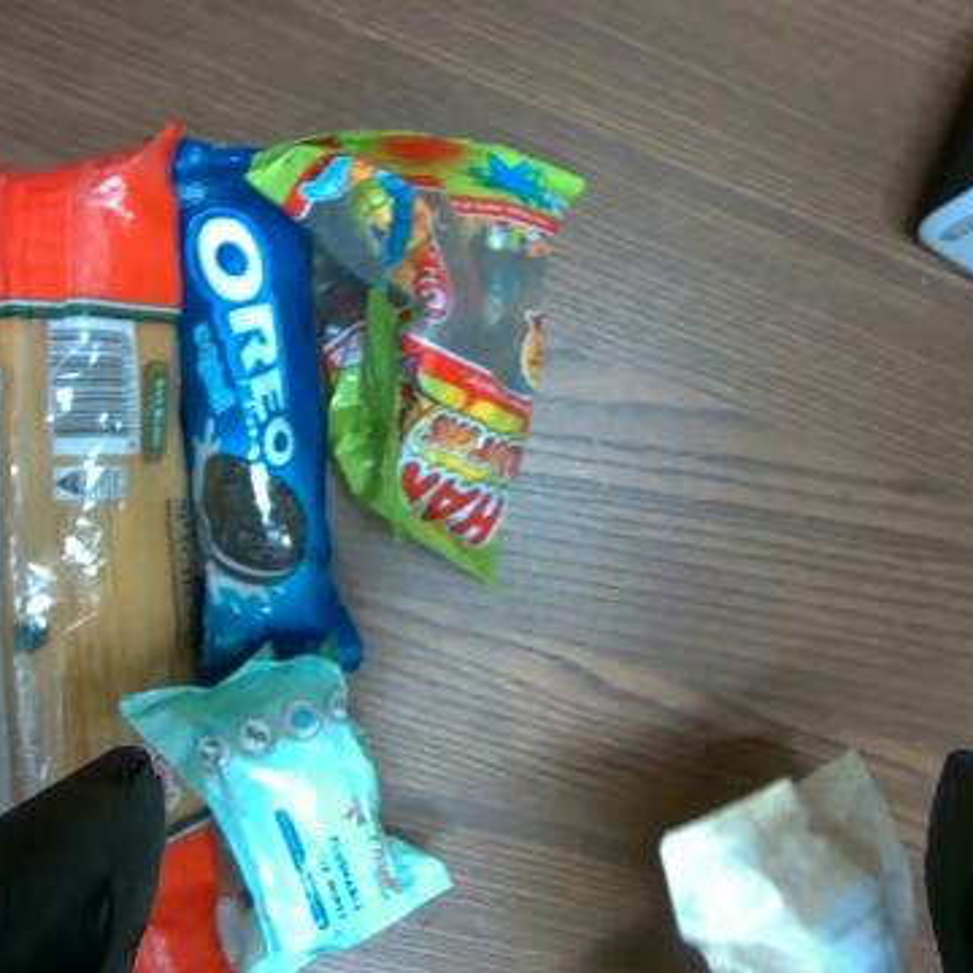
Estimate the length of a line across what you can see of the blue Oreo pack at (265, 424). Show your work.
True size ≈ 17.9 cm
Opposite edges: (247, 151), (280, 652)
Size in the image = sqrt((280 - 247)^2 + (652 - 151)^2) = 502 px
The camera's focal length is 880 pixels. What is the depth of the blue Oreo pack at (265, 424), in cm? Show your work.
Depth = focal length * true size / size in the image = 880 * 17.9 / 502 = 31.4 cm
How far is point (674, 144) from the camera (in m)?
0.382
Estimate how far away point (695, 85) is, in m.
0.384
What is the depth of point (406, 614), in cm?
35.4
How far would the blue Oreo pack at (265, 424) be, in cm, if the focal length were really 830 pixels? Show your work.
Depth = focal length * true size / size in the image = 830 * 17.9 / 502 = 29.6 cm
